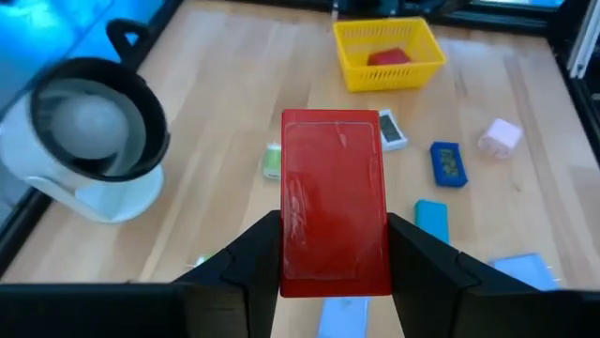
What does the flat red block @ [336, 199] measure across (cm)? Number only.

3.3

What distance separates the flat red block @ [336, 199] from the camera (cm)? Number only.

9.5

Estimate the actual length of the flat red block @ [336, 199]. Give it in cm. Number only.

5.9

